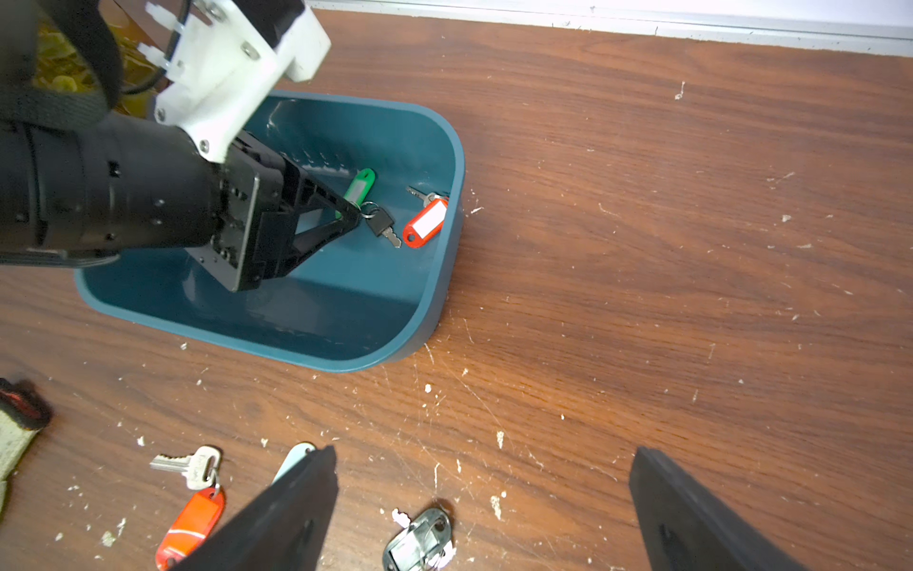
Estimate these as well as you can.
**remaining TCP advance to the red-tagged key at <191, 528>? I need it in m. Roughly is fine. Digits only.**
0.06

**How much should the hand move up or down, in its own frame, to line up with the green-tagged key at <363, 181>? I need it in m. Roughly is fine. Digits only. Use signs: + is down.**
-0.04

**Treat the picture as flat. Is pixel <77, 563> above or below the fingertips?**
below

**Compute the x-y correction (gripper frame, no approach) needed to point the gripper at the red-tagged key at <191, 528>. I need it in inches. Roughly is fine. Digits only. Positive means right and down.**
[-7, 6]

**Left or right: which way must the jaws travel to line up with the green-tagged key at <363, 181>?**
left

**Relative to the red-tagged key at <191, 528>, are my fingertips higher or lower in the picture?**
higher

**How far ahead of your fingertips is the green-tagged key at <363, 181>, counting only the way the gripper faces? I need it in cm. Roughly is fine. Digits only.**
22

